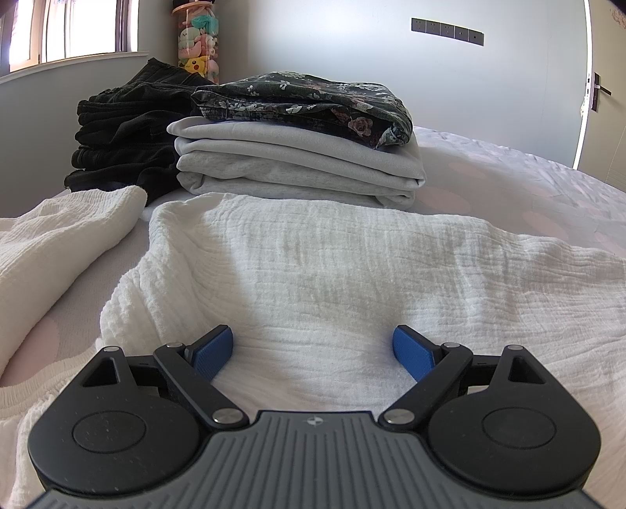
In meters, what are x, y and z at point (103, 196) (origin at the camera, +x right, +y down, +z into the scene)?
(-0.228, -0.068, 0.249)

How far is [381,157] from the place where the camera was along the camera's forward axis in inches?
9.49

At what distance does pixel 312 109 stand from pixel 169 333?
0.711 feet

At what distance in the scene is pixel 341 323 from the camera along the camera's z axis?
164mm

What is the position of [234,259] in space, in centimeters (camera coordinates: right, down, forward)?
(-5.4, 0.0, 19.2)

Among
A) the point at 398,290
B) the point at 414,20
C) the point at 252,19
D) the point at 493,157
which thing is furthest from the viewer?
the point at 252,19

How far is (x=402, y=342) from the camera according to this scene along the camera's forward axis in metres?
0.132

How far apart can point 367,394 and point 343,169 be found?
193mm

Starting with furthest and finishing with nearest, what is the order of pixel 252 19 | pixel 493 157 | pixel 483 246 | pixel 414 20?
pixel 252 19
pixel 414 20
pixel 493 157
pixel 483 246

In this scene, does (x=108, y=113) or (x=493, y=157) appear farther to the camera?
(x=493, y=157)

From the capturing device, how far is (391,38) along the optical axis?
1302 mm

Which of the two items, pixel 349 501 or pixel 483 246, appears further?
pixel 483 246

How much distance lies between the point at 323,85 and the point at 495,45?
1629mm

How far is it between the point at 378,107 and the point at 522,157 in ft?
2.552

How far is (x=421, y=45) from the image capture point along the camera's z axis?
1278 millimetres

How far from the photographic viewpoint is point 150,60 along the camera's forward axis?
1.292 feet

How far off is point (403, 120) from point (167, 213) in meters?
0.224

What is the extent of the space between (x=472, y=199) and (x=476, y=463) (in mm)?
358

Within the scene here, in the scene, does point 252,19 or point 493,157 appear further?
point 252,19

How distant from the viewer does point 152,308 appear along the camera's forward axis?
0.129 m

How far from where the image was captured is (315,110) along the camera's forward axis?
23.9 cm

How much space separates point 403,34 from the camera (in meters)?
1.268

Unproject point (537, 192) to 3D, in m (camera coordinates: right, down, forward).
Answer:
(0.402, -0.121, 0.402)
